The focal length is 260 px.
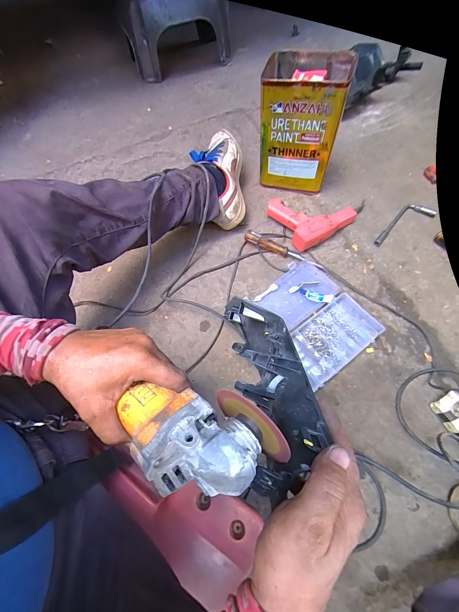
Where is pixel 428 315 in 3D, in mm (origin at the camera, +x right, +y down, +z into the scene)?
(415, 20, 535)

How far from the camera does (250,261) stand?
0.610 meters

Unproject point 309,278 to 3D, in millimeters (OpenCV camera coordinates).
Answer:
(176, -60, 564)

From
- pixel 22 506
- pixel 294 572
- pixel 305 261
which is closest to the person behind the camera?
pixel 294 572

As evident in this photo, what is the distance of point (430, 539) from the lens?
385 millimetres

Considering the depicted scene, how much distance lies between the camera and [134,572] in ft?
0.843

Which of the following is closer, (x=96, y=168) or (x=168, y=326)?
(x=168, y=326)

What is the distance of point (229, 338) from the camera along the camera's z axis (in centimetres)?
53.2

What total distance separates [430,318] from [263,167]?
52.8 centimetres

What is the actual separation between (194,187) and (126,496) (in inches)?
21.74

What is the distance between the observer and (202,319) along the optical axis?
1.804 ft

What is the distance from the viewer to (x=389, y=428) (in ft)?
1.477

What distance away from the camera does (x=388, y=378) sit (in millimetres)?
486

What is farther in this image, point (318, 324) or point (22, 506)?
point (318, 324)

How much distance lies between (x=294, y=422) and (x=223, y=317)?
0.288m

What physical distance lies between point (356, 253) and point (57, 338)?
0.611 meters

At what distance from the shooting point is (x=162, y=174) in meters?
0.499

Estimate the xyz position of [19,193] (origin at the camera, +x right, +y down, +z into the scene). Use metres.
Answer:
(-0.290, -0.155, 0.355)

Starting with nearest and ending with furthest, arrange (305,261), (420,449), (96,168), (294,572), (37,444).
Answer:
(294,572), (37,444), (420,449), (305,261), (96,168)

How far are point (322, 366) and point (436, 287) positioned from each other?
12.62 inches

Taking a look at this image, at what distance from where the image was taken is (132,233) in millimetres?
472

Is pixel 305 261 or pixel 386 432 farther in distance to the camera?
pixel 305 261

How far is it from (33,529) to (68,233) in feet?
1.158
